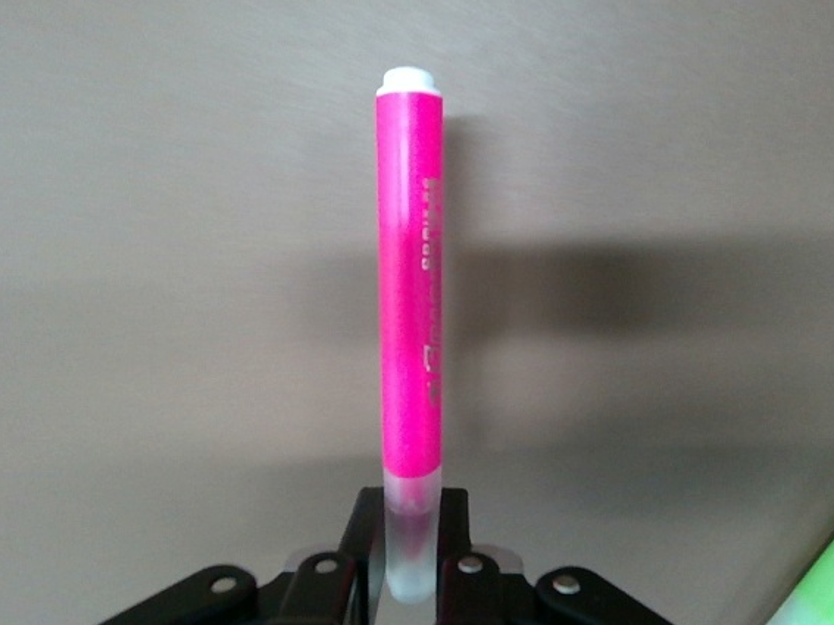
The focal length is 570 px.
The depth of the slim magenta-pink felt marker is 13.0 cm.
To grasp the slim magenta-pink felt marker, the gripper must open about 1.5 cm.
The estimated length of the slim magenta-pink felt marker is 13.1 cm.
